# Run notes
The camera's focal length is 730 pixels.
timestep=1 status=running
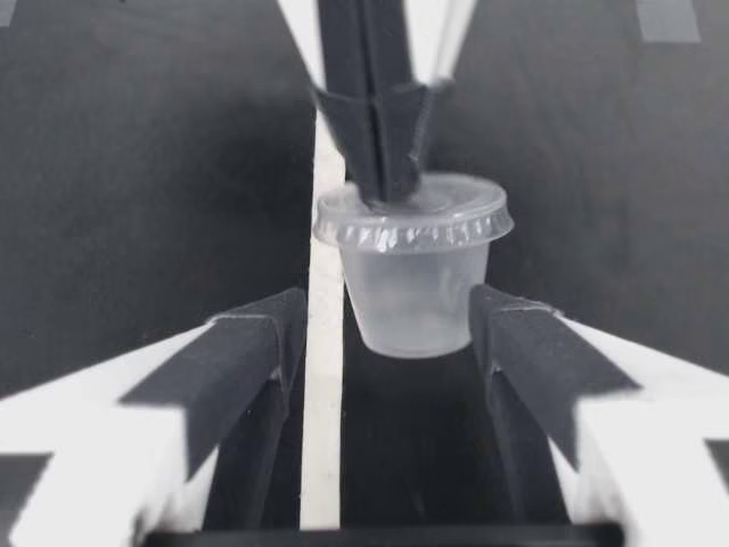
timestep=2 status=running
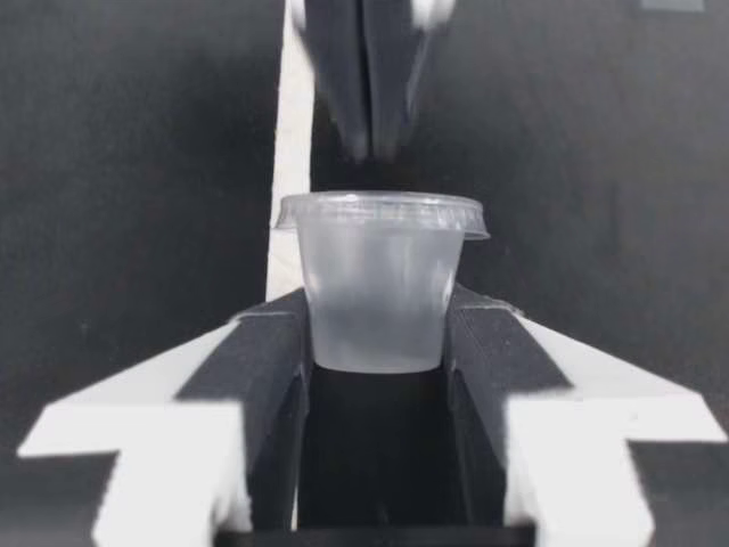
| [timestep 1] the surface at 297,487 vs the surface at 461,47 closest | surface at 297,487 |
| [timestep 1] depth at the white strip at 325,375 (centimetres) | 17.8 |
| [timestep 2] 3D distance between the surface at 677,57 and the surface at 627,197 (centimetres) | 4.5 |
